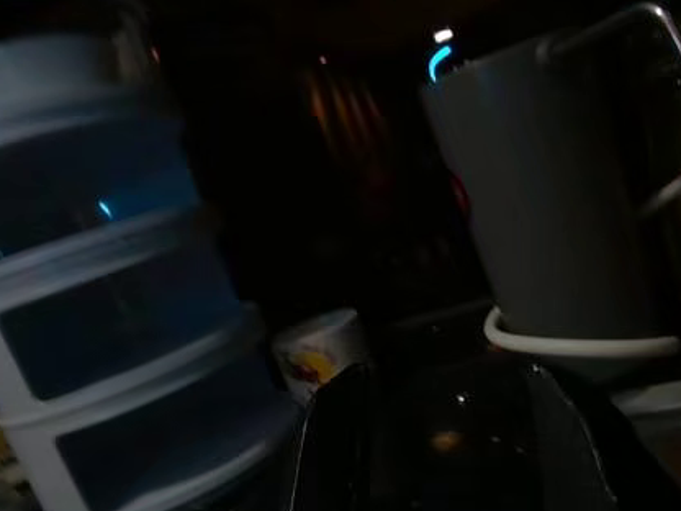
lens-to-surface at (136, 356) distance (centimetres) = 53.8
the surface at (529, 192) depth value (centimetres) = 43.0
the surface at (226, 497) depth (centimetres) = 50.3
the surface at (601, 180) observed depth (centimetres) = 42.7
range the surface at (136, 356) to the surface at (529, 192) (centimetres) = 33.2
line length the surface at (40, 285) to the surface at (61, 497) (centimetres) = 16.2
